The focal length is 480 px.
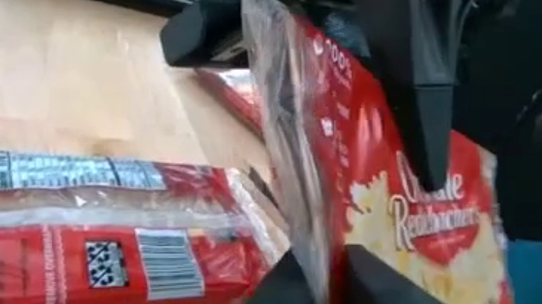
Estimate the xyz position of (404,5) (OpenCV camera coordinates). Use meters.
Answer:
(0.039, -0.043, 0.144)

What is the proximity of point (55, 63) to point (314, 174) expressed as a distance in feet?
0.995

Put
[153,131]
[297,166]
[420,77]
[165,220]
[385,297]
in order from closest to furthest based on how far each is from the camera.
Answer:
[385,297]
[297,166]
[420,77]
[165,220]
[153,131]

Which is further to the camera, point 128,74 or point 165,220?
point 128,74

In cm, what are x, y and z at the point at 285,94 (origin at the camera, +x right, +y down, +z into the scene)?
(0.3, -1.2, 10.6)

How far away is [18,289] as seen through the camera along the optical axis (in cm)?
19.0

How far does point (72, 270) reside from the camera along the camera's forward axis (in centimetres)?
20.3

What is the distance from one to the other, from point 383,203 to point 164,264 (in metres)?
0.136

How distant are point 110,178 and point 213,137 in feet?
0.374

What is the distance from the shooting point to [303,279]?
85mm

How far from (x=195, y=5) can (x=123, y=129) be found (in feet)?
0.478

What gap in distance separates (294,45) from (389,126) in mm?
45

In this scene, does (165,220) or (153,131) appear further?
(153,131)

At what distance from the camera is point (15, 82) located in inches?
12.34

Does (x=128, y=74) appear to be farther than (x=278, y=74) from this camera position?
Yes

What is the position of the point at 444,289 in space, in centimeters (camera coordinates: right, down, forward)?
(5.0, 4.0, 13.4)

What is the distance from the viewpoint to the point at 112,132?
31.5cm

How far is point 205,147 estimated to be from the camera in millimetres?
345

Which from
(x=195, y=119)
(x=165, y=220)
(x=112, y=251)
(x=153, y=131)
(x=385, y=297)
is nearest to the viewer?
(x=385, y=297)

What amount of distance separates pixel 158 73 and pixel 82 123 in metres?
0.104

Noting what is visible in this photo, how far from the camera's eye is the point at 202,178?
29.3cm

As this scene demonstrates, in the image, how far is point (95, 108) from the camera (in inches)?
12.85

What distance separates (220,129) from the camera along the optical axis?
370 mm
